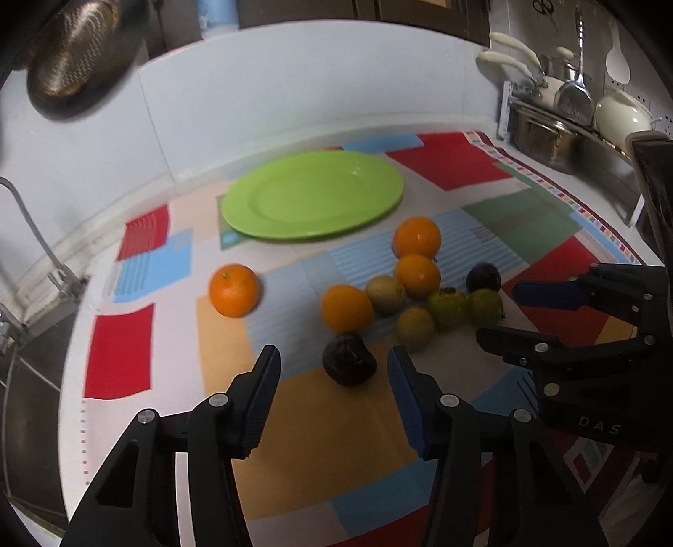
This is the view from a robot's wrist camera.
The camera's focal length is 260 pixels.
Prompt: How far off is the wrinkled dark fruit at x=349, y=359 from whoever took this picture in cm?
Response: 13.3

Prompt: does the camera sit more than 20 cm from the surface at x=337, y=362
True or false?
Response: False.

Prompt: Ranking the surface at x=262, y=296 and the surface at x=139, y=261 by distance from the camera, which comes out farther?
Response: surface at x=139, y=261

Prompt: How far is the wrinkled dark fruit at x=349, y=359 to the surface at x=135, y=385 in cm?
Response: 16.7

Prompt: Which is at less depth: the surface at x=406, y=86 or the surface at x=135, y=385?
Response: surface at x=135, y=385

